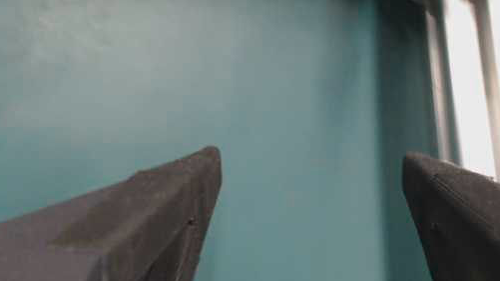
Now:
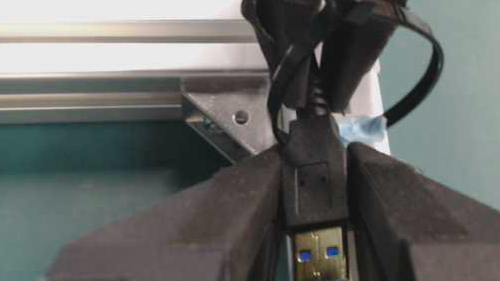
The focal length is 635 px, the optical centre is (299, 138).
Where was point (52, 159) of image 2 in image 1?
out of view
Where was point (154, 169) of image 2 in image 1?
out of view
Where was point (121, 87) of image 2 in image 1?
out of view
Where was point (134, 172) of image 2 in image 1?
out of view
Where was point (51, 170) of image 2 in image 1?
out of view
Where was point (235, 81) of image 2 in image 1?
out of view
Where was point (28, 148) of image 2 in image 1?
out of view
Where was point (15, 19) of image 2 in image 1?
out of view
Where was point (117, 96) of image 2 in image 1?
out of view
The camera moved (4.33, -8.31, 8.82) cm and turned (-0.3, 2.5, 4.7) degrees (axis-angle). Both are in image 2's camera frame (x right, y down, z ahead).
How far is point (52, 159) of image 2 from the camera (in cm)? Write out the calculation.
Match in image 1: out of view, so can't triangulate
Depth: about 19.9 cm
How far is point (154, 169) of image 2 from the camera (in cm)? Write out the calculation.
Match in image 1: out of view, so can't triangulate
Depth: about 20.1 cm
